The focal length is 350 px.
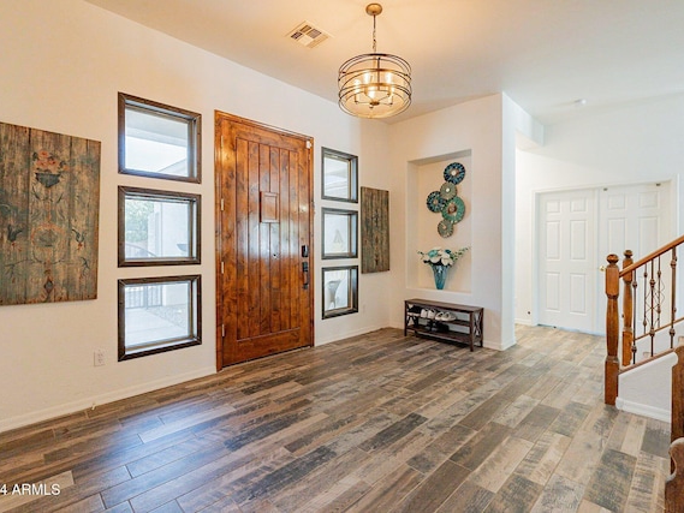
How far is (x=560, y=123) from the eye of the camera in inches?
196

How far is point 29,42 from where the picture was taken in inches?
101

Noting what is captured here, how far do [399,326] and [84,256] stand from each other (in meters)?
3.94

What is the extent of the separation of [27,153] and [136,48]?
4.03ft

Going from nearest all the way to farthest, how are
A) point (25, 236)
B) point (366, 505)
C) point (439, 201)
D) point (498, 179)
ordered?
point (366, 505) < point (25, 236) < point (498, 179) < point (439, 201)

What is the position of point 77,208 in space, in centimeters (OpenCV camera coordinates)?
(-197, -36, 273)

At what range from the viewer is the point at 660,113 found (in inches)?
165

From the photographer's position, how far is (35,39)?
8.50 ft

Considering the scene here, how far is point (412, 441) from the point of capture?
87.3 inches

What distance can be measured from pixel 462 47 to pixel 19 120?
11.7 ft

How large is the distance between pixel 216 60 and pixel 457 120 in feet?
9.65

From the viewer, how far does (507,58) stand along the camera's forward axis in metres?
3.38

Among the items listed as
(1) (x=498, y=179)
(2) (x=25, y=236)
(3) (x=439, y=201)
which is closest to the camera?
(2) (x=25, y=236)

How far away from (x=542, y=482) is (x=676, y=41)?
3.87 metres

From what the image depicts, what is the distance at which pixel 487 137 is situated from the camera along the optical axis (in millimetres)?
4248

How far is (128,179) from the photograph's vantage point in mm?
2963

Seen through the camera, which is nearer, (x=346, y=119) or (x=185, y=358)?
(x=185, y=358)

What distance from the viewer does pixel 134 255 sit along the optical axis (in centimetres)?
306

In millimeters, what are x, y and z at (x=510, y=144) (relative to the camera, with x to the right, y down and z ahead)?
(2107, -1391, 4269)

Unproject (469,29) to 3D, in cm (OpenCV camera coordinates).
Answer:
(110, -195, 296)

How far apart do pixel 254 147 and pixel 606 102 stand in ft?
14.6

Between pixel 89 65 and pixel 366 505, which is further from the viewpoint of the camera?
pixel 89 65

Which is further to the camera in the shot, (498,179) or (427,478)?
(498,179)
